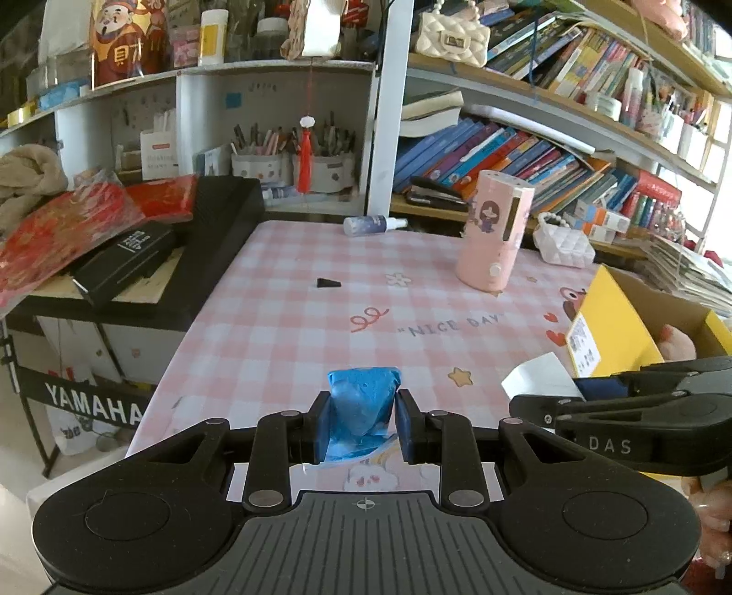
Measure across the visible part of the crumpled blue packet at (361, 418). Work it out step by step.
Real span ≈ 3.9 cm
Endpoints: (360, 457), (364, 368)
Apparent span = sqrt((364 - 360)^2 + (457 - 368)^2) = 89 px
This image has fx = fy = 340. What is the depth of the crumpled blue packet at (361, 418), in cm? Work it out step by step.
Distance from the camera = focal length * real span / apparent span = 340 * 3.9 / 89 = 14.9 cm
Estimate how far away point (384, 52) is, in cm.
43.8
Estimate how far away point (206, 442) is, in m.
0.078
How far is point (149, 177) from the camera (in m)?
0.632
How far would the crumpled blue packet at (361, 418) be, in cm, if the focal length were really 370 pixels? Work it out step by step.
Distance from the camera = focal length * real span / apparent span = 370 * 3.9 / 89 = 16.2 cm
